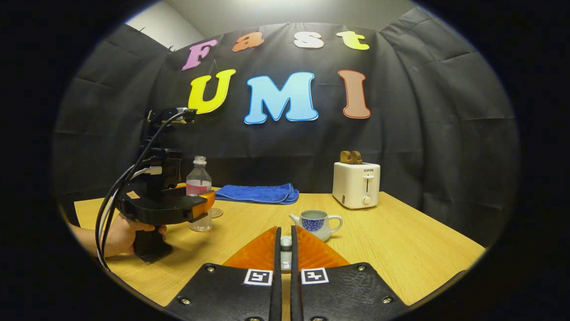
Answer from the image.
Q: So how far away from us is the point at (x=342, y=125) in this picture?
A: 0.678 meters
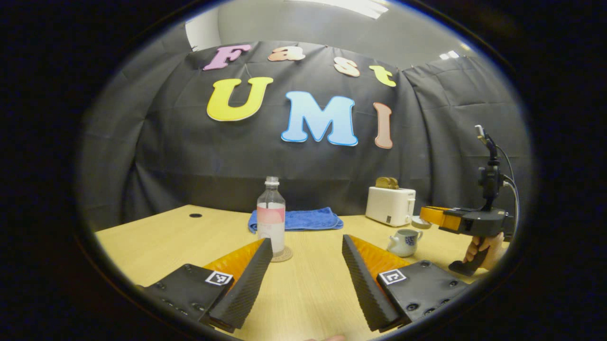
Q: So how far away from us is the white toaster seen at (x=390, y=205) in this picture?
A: 0.480 meters
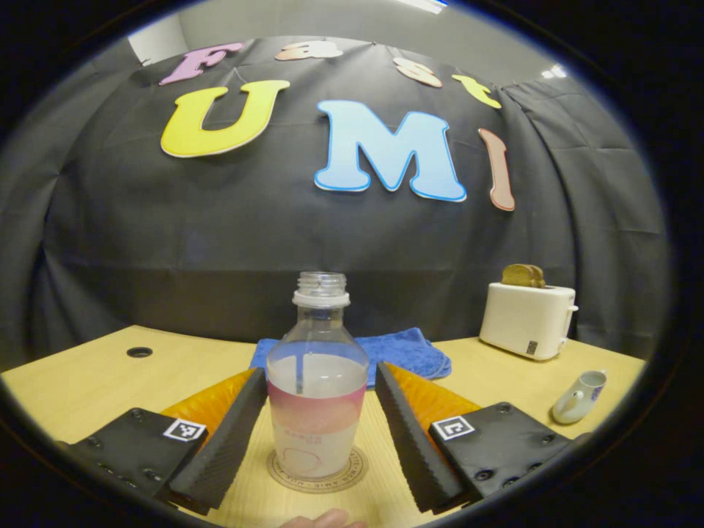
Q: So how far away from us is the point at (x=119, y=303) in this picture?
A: 0.330 meters
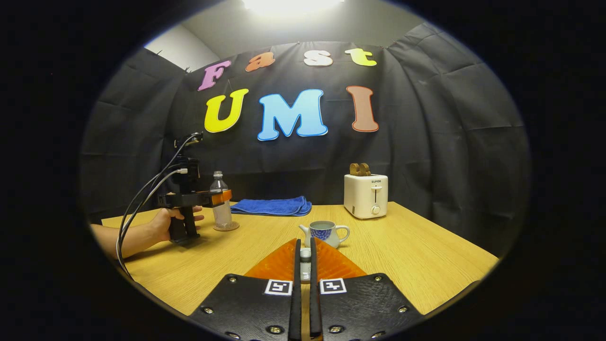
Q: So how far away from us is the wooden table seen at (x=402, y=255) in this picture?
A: 0.218 meters
